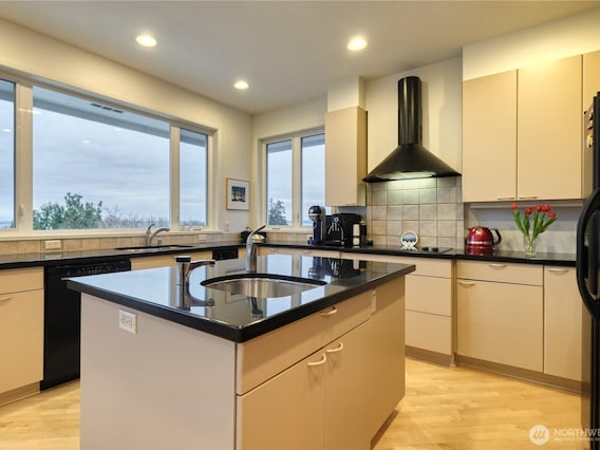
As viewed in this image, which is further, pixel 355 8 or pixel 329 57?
pixel 329 57

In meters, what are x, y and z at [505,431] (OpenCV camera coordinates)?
(1.13, 1.14, 1.86)

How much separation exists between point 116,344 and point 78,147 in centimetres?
248

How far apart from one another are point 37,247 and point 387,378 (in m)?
2.71

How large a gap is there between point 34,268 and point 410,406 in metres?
2.56

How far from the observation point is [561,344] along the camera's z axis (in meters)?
2.31

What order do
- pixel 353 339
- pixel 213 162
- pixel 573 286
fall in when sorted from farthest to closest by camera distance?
1. pixel 213 162
2. pixel 573 286
3. pixel 353 339

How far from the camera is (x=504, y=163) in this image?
2.72 m

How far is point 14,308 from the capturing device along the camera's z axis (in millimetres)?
1987

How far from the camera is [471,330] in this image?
8.61 ft

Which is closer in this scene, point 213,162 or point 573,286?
point 573,286

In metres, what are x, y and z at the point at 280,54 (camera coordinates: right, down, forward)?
(-0.18, -1.57, 3.02)

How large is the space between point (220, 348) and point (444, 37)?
9.93ft

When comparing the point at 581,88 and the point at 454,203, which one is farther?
the point at 454,203

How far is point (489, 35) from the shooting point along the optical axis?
275 cm

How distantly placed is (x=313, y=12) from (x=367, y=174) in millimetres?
1694

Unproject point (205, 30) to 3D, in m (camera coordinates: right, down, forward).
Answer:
(-0.76, -1.56, 2.61)

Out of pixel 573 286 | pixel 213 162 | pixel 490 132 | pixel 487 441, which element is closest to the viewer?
pixel 487 441

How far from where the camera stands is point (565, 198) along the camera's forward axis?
8.22 ft

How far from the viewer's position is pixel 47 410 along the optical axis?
194 centimetres

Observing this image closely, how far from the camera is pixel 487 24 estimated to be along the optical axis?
260 cm

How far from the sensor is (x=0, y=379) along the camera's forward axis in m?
1.94

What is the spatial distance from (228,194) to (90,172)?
1631mm
